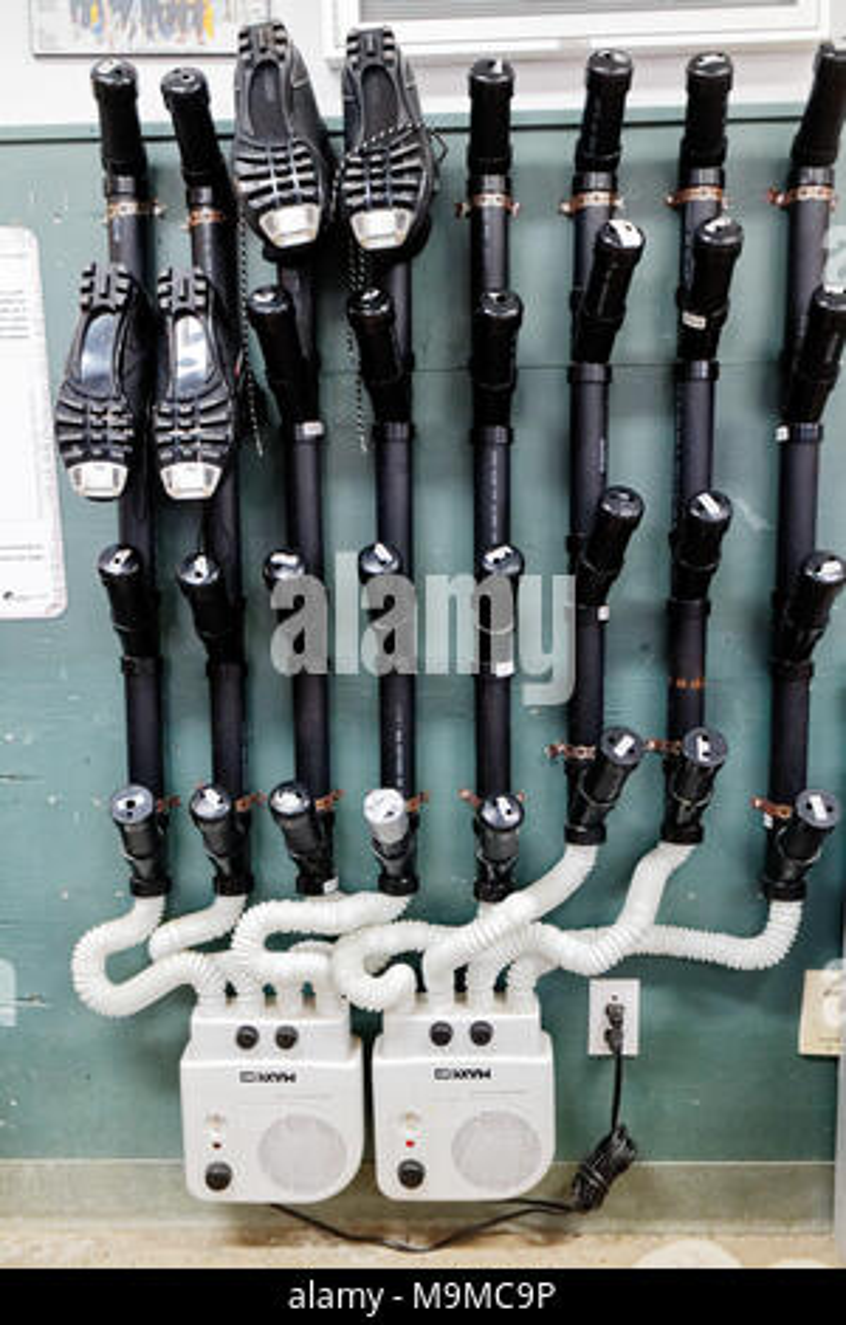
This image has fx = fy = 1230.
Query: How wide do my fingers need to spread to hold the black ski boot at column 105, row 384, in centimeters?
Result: 11.2 cm
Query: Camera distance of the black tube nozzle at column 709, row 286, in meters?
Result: 1.620 m
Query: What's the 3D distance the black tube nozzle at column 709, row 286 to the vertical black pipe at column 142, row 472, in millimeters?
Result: 823 mm
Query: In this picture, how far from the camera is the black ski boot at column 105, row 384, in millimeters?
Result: 1621 mm
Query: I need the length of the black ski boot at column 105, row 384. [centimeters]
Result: 31.0 cm
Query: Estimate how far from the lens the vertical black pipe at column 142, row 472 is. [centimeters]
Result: 177.0 cm
